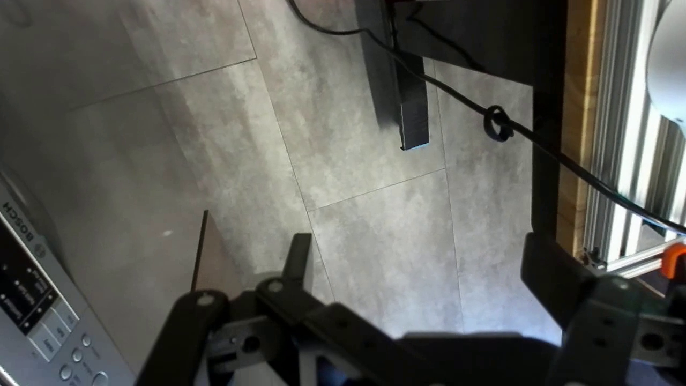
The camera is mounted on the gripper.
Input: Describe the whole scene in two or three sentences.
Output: The camera looks down past a black gripper at a floor of large grey tiles. On the left is part of a silver appliance with a control panel and buttons, and on the right are a wooden edge and some metal framing. A black cable runs across the upper right, near a black leg standing on the floor.
Input: How much distance separates the camera from pixel column 165, row 24? No need to be exact. Tell me briefly.
Output: About 84 cm.
Input: What's the camera's distance to the control strip located at column 69, row 301? No need to be exact. Tell me briefly.
Output: Maybe 33 cm.
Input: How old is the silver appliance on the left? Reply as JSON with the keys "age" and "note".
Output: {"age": null, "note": "The appliance's age can't be told from the photo."}
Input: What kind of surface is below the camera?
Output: A grey tiled floor
Input: How much extra depth does pixel column 620, row 186 have over pixel column 27, row 191? No need to be exact. Answer in a sentence.
Output: That's about 6 cm.
Input: the depth at pixel column 511, row 223? No need to be exact. Tell me briefly.
Output: Around 132 cm.
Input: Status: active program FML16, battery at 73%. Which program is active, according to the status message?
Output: FML16
